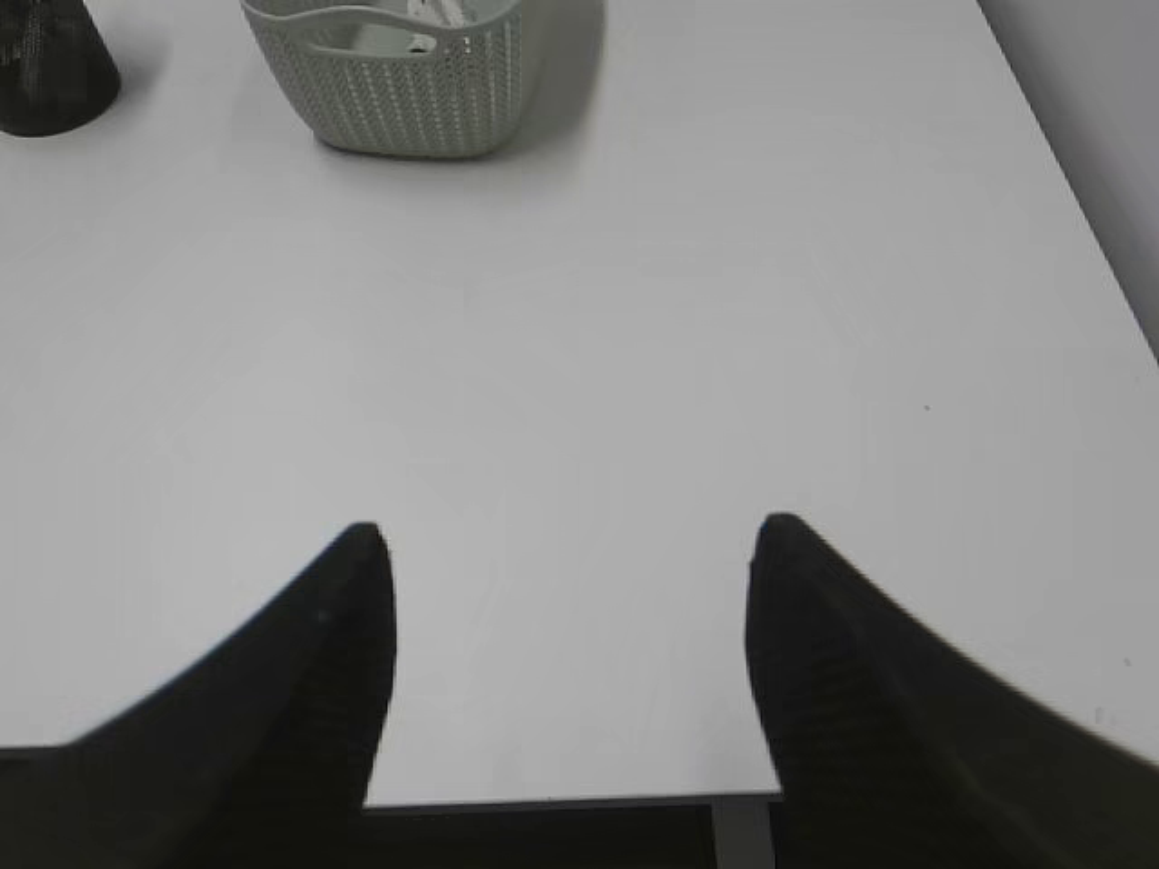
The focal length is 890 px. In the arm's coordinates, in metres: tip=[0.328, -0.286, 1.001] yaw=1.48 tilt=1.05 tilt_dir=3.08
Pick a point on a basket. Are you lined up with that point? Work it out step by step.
Basket: pixel (372, 98)
Going straight down, the gripper lands at: (600, 859)
Offset right in the picture ≈ -0.105 m
Offset up in the picture ≈ 0.344 m
Picture right, in the arm's axes = (cos(yaw), sin(yaw)) = (cos(1.48), sin(1.48)) = (0.091, 0.996)
Picture up, in the arm's axes = (-sin(yaw), cos(yaw)) = (-0.996, 0.091)
Move = offset right × picture right + offset up × picture up = -0.105 × (0.091, 0.996) + 0.344 × (-0.996, 0.091) = (-0.352, -0.073) m
Goal = tip + move = (0.328, -0.286) + (-0.352, -0.073) = (-0.024, -0.359) m
Distance to move = √((-0.352)² + (-0.073)²) = 0.359 m
Lined up (within 0.02 m)? 0.359 ≥ 0.02, so no
